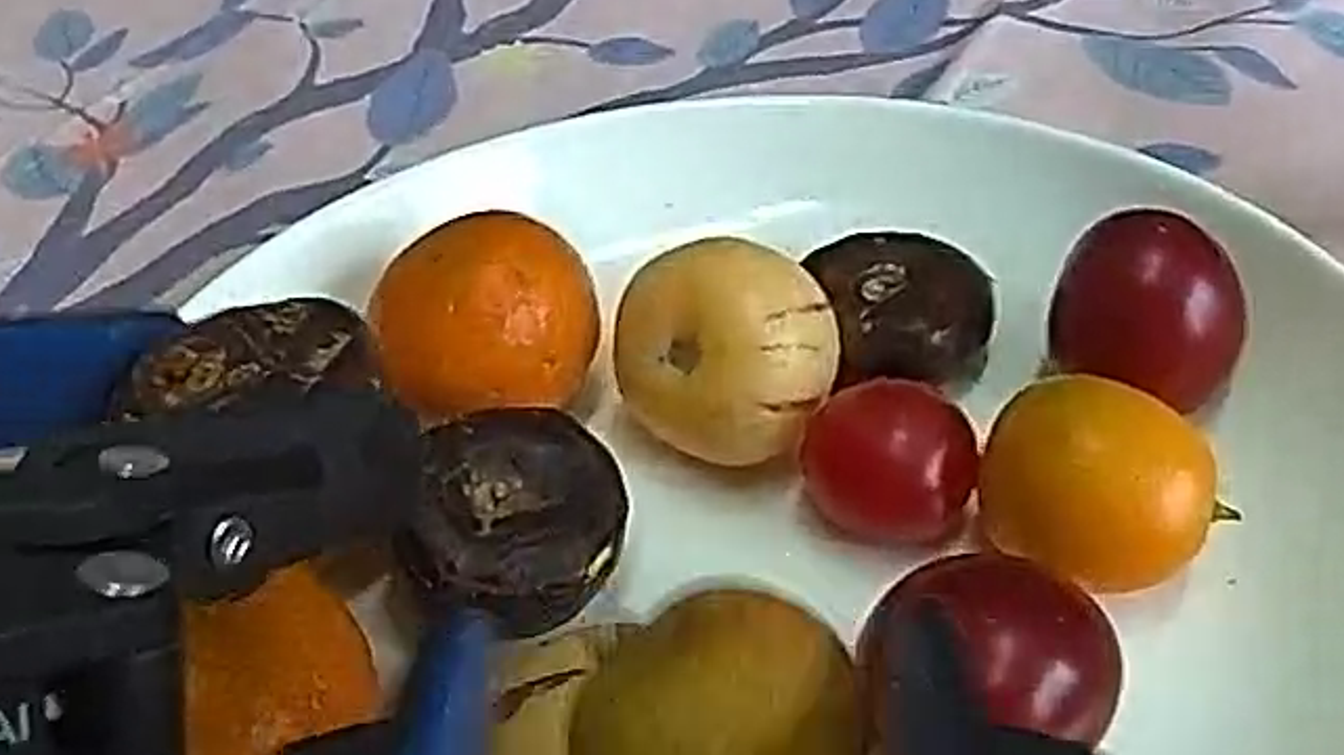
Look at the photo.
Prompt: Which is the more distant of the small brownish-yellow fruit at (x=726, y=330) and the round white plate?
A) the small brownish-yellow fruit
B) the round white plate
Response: A) the small brownish-yellow fruit

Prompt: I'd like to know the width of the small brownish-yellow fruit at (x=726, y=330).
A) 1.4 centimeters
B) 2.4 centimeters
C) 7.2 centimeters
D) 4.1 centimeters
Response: D) 4.1 centimeters

